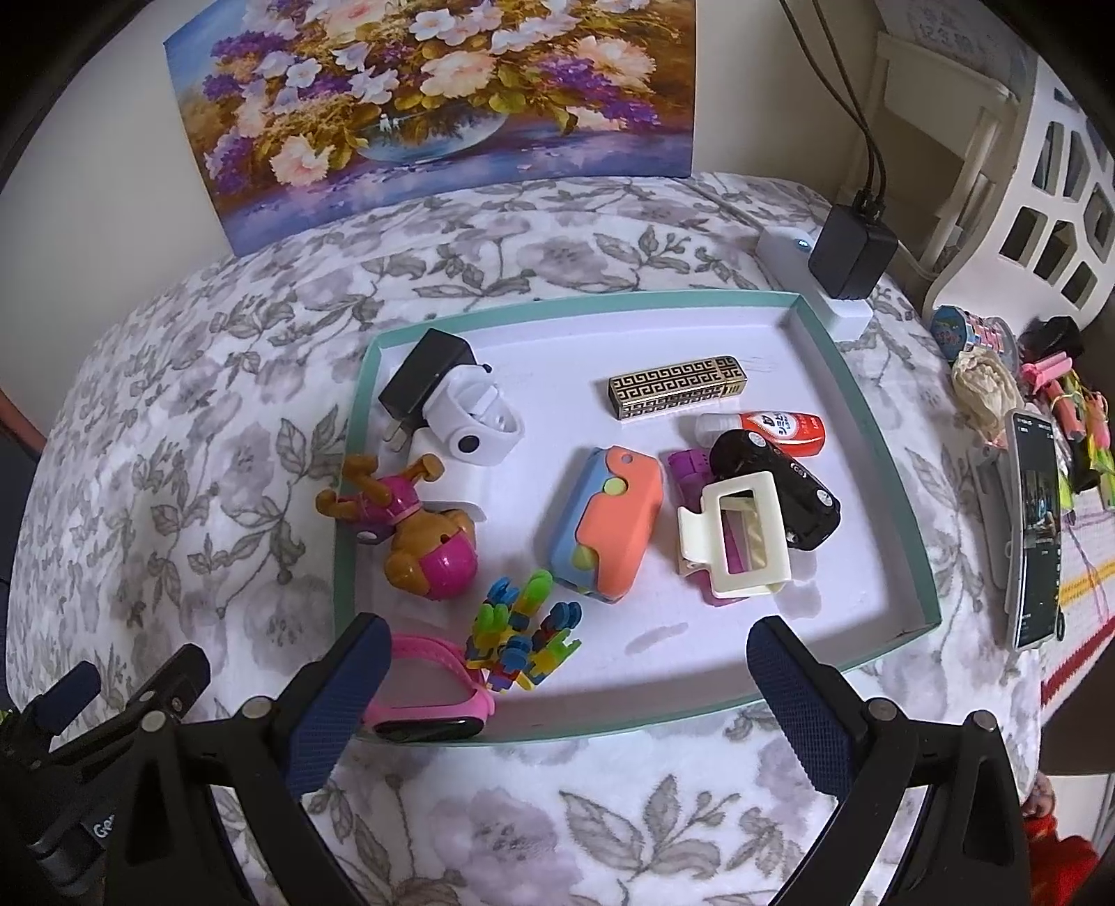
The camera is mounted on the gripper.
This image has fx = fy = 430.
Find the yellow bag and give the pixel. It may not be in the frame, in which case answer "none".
none

Give me the width of the gold patterned box, please. No need to be exact. It may not be in the frame, in which case answer "none".
Approximately 25 mm

depth of the teal-rimmed tray near (593, 304)
No need to be exact. It may not be in the frame, in which case answer "none".
Approximately 248 mm

At which pixel can you see a black toy car, and how far away, in millimeters? It may not be in the frame, in which case answer "none".
(788, 488), 184 mm

